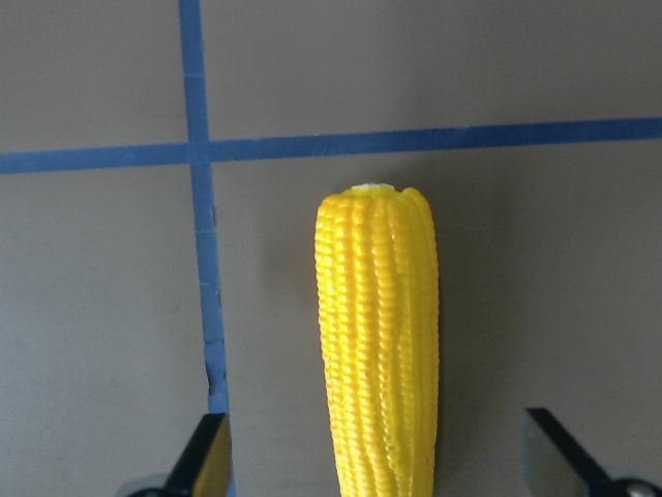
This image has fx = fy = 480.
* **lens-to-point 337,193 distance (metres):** 0.22
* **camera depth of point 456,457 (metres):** 0.24
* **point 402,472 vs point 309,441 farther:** point 309,441
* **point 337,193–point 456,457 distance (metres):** 0.14
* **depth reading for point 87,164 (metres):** 0.22
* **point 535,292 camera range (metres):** 0.23
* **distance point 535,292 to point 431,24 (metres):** 0.13
